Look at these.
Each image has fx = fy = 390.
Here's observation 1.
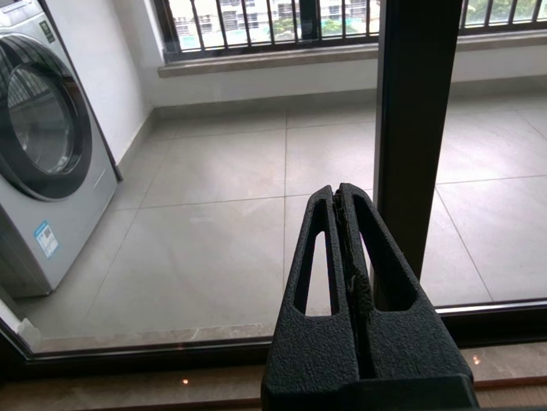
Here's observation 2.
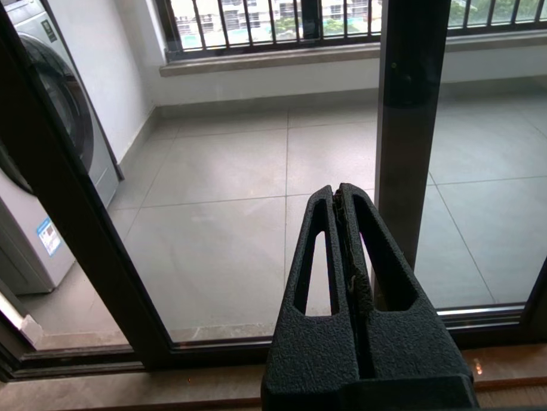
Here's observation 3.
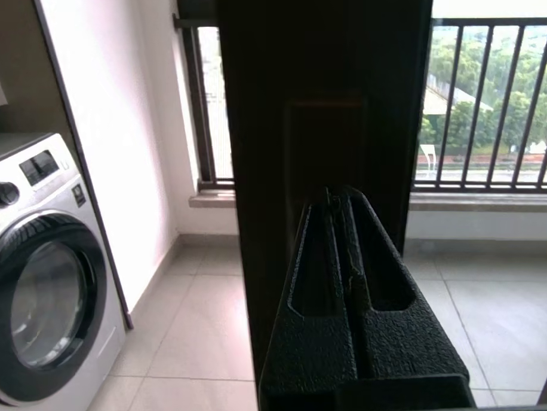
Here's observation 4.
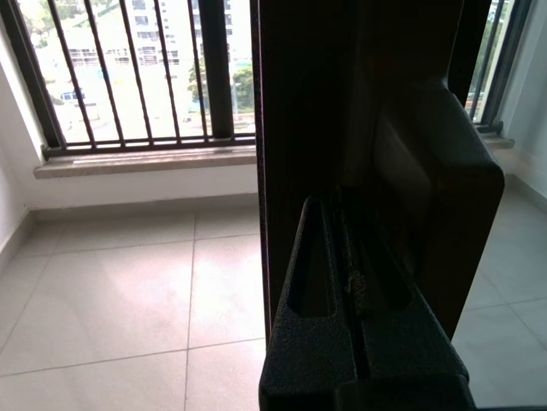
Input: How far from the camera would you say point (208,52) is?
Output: About 182.6 cm
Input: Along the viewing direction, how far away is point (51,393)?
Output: About 117.3 cm
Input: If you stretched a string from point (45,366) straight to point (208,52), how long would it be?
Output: About 140.3 cm
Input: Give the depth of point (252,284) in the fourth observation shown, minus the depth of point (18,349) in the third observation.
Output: 53.3 cm
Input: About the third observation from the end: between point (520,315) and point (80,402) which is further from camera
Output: Point (80,402)
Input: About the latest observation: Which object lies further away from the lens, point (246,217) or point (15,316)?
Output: Point (246,217)
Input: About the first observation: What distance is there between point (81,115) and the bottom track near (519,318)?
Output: About 145.6 cm
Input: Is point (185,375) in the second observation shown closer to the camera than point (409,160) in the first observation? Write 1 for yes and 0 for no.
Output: 0
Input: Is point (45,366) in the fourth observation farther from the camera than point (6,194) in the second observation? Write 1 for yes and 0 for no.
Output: 1
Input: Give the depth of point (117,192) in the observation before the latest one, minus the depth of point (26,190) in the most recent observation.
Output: -32.2 cm
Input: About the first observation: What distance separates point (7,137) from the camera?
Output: About 105.7 cm
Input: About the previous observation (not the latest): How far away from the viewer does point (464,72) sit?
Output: About 178.6 cm
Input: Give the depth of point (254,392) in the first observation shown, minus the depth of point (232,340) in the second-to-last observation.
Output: -59.3 cm
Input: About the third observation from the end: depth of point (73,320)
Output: About 120.2 cm
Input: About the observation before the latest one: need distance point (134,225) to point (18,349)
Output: About 75.5 cm
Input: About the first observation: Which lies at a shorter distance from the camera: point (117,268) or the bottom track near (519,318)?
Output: The bottom track near (519,318)
